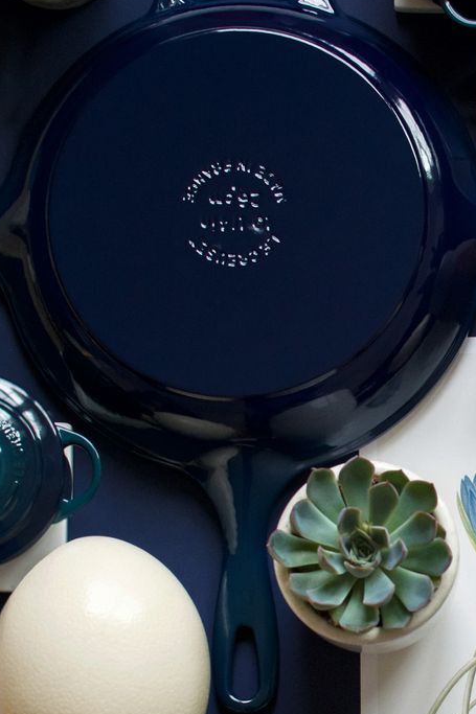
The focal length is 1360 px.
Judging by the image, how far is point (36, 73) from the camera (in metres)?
1.13

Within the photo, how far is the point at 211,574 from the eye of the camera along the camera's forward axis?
1.05 meters

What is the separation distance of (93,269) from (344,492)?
276 millimetres

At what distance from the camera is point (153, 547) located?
106cm

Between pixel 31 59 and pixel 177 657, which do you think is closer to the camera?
pixel 177 657

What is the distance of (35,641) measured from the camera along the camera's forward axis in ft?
3.07

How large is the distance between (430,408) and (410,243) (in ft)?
0.42

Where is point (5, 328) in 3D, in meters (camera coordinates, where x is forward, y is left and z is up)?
(1.10, 0.19, 0.02)

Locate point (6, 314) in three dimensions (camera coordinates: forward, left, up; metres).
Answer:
(1.10, 0.19, 0.03)

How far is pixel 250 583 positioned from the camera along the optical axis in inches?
40.6

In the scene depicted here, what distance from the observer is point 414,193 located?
1048 mm

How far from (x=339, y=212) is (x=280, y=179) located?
0.05m

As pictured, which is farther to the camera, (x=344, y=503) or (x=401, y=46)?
(x=401, y=46)

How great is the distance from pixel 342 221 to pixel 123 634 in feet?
1.17

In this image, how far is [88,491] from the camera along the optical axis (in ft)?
3.35

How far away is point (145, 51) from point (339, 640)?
48cm

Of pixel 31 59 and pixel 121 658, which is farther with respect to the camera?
pixel 31 59

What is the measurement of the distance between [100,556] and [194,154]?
0.32m

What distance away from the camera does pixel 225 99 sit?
3.52 ft

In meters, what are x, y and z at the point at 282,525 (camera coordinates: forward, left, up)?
(0.97, -0.03, -0.12)

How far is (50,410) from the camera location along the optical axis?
3.56ft
